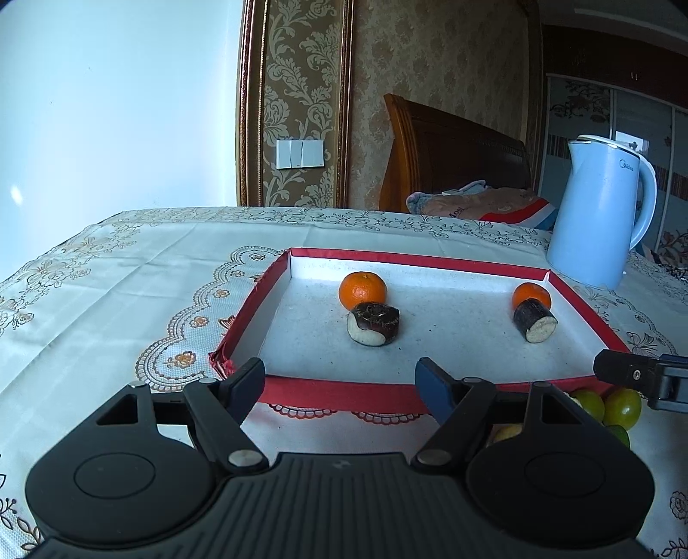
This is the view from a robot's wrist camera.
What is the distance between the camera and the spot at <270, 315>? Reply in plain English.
I'd estimate 10.8in.
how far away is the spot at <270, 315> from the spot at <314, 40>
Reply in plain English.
Somewhere around 37.8in.
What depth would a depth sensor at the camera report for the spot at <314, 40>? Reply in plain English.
Around 31.5in.
